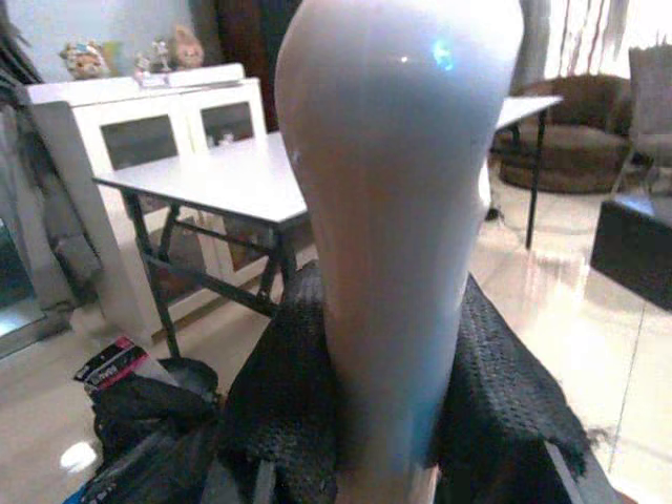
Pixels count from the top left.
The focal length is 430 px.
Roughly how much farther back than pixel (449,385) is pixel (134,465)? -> Around 72.7 cm
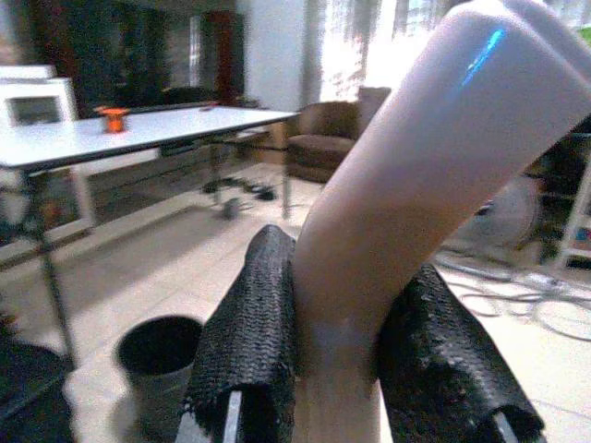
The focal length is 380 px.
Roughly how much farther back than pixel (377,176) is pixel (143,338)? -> Around 91.4 cm
